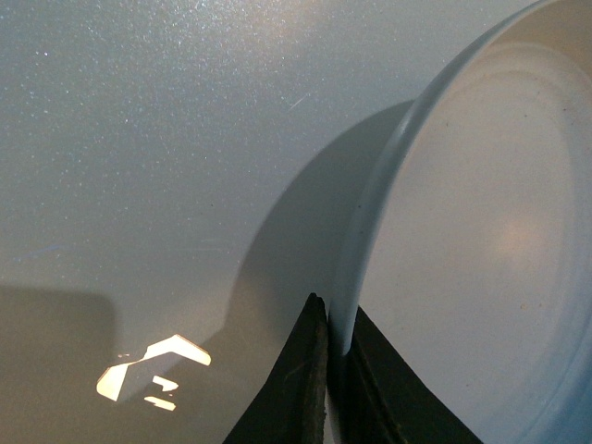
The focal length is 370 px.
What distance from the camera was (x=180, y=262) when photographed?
113mm

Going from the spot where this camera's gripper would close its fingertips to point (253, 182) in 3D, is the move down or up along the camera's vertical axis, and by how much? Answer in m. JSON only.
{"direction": "up", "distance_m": 0.036}

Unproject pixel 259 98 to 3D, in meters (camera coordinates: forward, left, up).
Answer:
(0.119, 0.012, 0.041)

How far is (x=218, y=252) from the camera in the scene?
11.8 centimetres

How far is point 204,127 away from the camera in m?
0.112

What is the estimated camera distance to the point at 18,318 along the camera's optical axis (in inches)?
3.82

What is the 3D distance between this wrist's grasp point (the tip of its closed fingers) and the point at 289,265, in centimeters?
2.9

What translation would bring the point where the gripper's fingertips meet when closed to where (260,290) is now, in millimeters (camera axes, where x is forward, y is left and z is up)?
(23, 21, 0)

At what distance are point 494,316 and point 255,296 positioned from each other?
3.96 inches

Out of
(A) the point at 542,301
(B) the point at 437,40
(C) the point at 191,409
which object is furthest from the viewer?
(A) the point at 542,301

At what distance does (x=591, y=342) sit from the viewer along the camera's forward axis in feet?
0.611

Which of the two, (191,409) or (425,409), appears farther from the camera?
(191,409)

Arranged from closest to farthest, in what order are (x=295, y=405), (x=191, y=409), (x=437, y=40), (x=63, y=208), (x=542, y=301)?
(x=295, y=405) < (x=63, y=208) < (x=191, y=409) < (x=437, y=40) < (x=542, y=301)

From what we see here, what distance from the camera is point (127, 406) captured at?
11.1 centimetres

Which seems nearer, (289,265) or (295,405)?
(295,405)

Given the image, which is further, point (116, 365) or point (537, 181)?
point (537, 181)

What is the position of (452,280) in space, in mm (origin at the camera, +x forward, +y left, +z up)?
(133, -57, -19)

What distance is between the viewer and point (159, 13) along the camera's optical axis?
10.2 centimetres

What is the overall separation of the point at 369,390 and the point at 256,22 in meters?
0.109

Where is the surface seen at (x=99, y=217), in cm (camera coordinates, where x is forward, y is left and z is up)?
(10.2, 5.5, 0.3)

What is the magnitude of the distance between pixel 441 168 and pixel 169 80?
0.090 metres

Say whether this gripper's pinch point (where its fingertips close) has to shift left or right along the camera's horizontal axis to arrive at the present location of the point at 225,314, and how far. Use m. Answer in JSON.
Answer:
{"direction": "left", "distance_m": 0.032}

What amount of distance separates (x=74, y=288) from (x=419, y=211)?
0.106 m

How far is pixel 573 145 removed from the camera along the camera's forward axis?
0.157 m

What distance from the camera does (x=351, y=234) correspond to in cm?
8.6

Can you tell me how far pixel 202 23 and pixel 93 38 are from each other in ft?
0.098

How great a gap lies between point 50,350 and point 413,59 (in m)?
0.157
